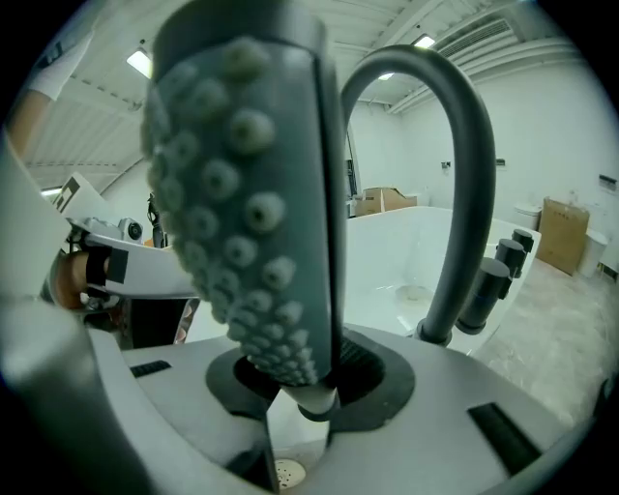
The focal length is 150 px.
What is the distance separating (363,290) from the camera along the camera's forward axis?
815 mm

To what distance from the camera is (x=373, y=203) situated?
7.146 feet

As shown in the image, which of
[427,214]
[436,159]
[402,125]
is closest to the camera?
[427,214]

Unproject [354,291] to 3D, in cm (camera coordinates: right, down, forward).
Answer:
(24.0, 24.5, 80.5)

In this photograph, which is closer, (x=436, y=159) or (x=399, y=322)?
(x=399, y=322)

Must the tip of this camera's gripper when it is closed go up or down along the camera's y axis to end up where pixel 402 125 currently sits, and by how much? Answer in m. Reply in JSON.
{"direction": "up", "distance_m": 3.023}

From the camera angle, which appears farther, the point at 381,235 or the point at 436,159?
the point at 436,159

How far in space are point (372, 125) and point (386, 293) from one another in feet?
11.747

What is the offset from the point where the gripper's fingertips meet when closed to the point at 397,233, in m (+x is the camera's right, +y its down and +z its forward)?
(0.518, -0.146, 0.693)

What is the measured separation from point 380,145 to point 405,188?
1.161 meters

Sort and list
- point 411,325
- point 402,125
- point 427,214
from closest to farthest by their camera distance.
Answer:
point 411,325, point 427,214, point 402,125

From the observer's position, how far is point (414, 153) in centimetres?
260.5

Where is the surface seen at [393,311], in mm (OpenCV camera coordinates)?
(411, 322, 658)

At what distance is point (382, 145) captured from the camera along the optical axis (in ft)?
8.784

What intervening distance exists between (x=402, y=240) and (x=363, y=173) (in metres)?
2.638

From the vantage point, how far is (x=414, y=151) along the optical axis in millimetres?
2577

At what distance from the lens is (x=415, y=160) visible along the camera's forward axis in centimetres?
266.1

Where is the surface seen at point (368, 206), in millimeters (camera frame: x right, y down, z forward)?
(953, -723, 2328)

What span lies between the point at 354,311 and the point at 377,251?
1.173ft

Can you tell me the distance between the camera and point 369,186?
2.956 meters

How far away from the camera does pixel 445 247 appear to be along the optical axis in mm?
619

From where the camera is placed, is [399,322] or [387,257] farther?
[387,257]

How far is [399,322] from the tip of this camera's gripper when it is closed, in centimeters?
70.1

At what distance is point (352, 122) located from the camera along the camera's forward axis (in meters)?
2.466

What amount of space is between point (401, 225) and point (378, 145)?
300.2 centimetres

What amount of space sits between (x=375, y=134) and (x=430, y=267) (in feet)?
10.899
